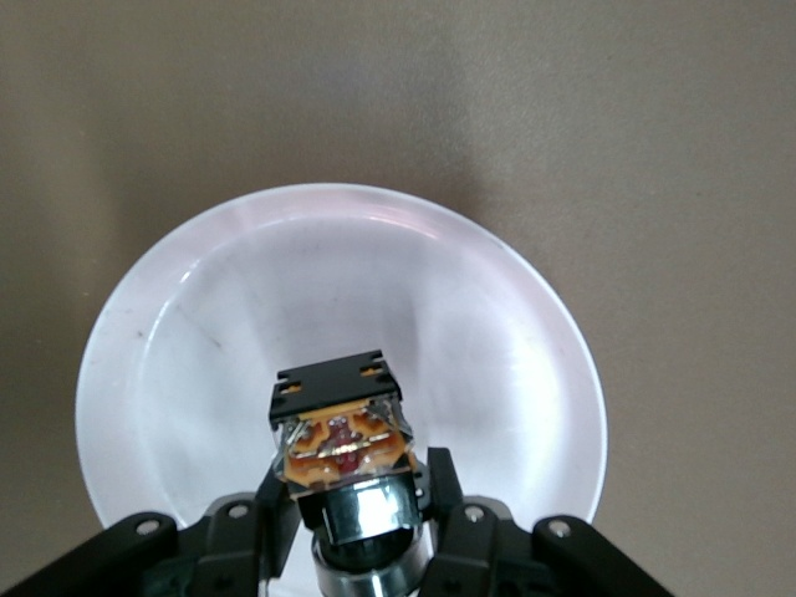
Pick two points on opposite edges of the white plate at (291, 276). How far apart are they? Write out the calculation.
Physical size ~ 17.0 cm
Edges: (85, 353), (590, 357)
Size in pixels = sqrt((590 - 85)**2 + (357 - 353)**2) = 505 px
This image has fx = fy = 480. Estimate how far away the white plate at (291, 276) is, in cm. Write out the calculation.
Distance from the camera = focal length * physical size / size in pixels = 480 * 17.0 / 505 = 16.2 cm
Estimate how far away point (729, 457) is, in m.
0.182
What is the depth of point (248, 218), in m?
0.154
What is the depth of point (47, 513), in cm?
19.6
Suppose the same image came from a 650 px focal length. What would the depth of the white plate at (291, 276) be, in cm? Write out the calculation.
Distance from the camera = focal length * physical size / size in pixels = 650 * 17.0 / 505 = 21.9 cm
